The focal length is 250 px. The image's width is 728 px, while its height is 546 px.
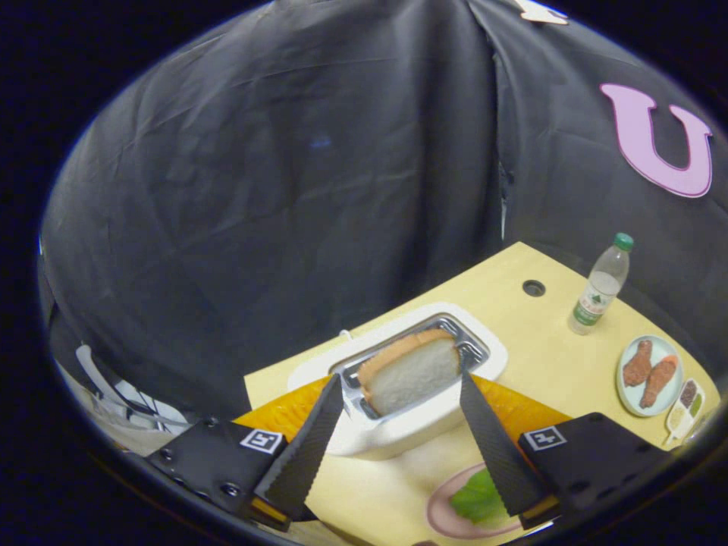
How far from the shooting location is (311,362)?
222 mm

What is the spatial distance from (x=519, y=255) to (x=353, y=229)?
0.422 metres

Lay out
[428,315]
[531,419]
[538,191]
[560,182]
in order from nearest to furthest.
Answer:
[531,419] < [428,315] < [560,182] < [538,191]

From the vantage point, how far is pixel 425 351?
0.164 metres

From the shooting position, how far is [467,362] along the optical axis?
191 mm

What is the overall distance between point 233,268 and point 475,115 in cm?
72.8

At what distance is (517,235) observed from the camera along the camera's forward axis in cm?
61.4

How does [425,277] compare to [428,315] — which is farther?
[425,277]

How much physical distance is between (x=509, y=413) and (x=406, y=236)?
0.573 meters

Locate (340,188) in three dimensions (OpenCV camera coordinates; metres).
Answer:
(-0.059, -0.214, 0.524)

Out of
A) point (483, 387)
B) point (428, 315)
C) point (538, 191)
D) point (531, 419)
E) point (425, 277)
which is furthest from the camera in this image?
point (425, 277)

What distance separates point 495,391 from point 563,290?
474mm

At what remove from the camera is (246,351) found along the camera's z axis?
2.114ft

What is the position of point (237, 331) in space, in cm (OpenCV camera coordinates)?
(-35.5, 17.4, 60.6)

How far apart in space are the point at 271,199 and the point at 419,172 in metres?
0.348

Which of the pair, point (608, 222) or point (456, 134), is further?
point (456, 134)

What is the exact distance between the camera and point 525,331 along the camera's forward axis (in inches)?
14.28

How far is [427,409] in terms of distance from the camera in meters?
0.159

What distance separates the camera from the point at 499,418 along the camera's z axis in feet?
0.251

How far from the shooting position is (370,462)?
242mm

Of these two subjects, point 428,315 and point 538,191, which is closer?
point 428,315

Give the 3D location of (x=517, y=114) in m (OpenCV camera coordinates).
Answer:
(0.360, -0.482, 0.415)

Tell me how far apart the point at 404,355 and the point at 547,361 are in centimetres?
32.2
